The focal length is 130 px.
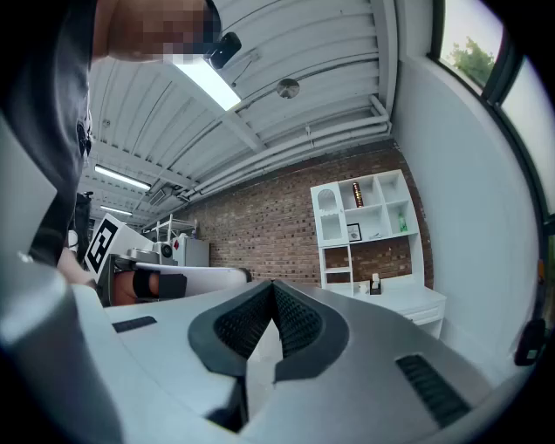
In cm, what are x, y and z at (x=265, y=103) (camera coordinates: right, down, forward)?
(-13.5, -142.1, 124.3)

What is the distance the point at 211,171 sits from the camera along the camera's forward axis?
2.461 m

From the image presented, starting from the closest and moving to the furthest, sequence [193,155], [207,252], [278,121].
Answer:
[278,121]
[193,155]
[207,252]

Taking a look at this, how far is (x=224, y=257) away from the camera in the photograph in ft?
7.311

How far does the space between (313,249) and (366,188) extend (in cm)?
96.2

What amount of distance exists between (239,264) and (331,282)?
1403mm

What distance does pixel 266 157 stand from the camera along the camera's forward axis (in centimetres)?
181.3

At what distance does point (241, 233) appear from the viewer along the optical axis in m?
2.149

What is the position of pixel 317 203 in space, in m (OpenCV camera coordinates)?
(0.418, -0.192, 1.344)

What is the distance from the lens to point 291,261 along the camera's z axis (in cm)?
170.1

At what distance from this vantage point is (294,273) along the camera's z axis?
1.651 meters

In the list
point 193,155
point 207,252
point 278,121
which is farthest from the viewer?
point 207,252

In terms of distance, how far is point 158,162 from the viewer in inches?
73.56

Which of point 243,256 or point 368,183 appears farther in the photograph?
point 243,256

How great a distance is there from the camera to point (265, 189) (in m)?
2.078

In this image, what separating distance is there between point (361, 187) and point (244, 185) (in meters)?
1.867

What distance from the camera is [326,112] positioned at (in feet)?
4.517

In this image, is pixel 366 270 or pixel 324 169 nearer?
pixel 366 270

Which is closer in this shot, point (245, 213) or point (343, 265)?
point (343, 265)

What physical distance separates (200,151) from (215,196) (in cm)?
102.0

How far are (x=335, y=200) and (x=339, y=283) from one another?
3.087 ft

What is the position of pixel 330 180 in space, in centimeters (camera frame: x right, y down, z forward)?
(70.3, -55.4, 163.4)

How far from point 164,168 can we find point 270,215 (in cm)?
233.7
